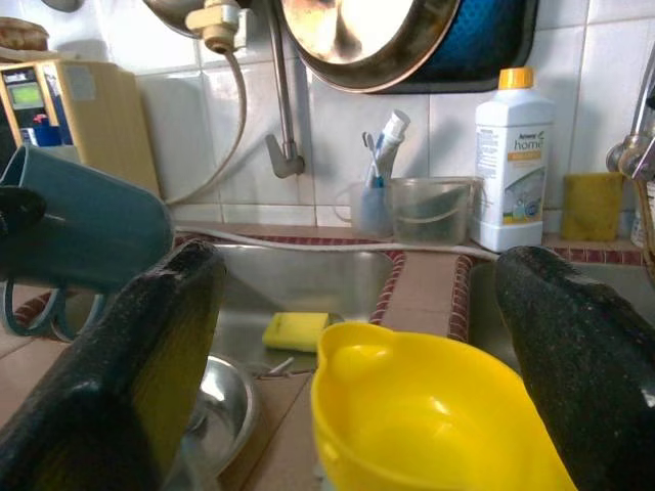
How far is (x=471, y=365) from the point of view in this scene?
232mm

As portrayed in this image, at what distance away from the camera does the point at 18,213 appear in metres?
0.20

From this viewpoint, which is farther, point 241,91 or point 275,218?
point 275,218

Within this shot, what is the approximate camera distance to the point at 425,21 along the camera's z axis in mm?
505

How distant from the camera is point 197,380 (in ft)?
0.27

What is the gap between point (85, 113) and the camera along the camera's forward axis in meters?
0.62

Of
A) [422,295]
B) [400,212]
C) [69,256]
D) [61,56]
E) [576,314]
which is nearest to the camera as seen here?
[576,314]

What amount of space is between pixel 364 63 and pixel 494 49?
0.541 feet

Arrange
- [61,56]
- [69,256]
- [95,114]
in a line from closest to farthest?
[69,256] → [95,114] → [61,56]

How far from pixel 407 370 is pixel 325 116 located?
50.0cm

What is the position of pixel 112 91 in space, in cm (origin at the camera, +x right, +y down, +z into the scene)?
(-34.9, -24.2, 66.6)

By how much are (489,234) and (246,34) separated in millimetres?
385

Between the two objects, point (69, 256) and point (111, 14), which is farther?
point (111, 14)

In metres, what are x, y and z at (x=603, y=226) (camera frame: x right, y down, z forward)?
(0.371, -0.018, 0.549)

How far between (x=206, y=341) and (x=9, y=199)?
0.18 m

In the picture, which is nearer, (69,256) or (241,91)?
(69,256)

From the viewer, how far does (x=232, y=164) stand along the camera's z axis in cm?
74.3

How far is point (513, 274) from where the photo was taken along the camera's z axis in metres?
0.09

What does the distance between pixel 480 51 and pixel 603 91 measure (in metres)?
0.17

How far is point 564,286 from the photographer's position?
0.07 m

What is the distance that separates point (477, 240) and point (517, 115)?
169 millimetres

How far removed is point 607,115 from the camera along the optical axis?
536mm

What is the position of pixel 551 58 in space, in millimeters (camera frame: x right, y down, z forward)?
(295, -239, 537)
